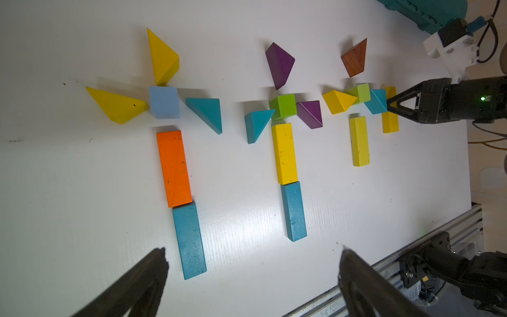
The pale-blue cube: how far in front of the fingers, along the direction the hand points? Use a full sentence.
Counting only the direction the gripper points, the pale-blue cube is ahead of the jaw tips by 0.147 m.
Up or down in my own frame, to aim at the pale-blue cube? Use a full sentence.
Aiming the end effector at the pale-blue cube requires, in the camera image, a move up.
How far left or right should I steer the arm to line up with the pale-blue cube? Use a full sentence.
The TCP must translate sideways to align with the pale-blue cube, by 0.102 m to the left.
